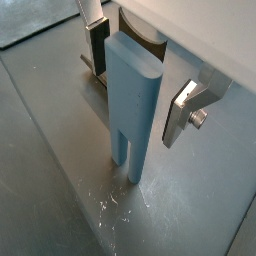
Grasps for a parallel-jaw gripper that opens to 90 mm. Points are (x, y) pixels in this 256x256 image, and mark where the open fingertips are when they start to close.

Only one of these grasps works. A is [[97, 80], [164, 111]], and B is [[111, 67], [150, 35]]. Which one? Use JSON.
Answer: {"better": "A", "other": "finger_hits_object"}

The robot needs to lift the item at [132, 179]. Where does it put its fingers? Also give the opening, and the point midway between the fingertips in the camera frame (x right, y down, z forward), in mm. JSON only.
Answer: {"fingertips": [[92, 78], [172, 105]], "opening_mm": 76, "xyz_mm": [5, -25, 143]}

